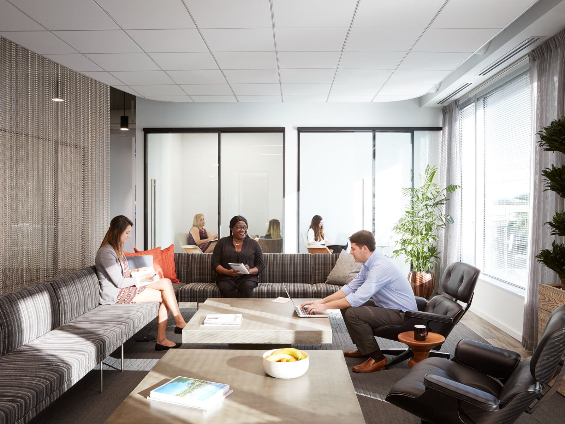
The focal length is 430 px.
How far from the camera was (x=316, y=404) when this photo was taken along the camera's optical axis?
5.97 feet

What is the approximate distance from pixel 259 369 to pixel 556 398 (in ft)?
7.12

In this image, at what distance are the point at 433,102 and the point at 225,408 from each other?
228 inches

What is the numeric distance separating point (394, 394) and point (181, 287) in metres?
3.17

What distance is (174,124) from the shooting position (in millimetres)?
6871

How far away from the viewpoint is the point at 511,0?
9.64ft

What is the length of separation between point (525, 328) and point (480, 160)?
2.40 metres

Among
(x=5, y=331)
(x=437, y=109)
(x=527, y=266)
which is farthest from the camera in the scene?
(x=437, y=109)

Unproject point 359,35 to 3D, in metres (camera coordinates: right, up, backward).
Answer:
(0.63, 1.45, -3.53)

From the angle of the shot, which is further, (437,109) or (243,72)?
(437,109)

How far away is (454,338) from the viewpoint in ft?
14.2

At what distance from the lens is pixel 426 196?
6.30 m

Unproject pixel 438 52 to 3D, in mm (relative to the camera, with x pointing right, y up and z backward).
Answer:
(1423, 1458, -3938)

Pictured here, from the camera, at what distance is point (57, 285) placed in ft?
11.0

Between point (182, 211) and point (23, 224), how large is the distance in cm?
319

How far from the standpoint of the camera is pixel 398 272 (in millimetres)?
3531

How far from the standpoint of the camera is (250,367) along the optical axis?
2238 mm

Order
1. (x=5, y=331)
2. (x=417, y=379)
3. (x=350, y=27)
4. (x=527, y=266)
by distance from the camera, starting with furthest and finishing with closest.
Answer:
(x=527, y=266)
(x=350, y=27)
(x=5, y=331)
(x=417, y=379)

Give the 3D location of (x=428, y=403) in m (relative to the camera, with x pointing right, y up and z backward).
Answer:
(0.69, -0.90, -2.03)

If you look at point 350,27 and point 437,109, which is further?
point 437,109

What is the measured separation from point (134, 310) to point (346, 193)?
4003 mm

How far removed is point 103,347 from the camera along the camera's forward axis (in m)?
2.90

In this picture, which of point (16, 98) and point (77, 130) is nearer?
point (16, 98)
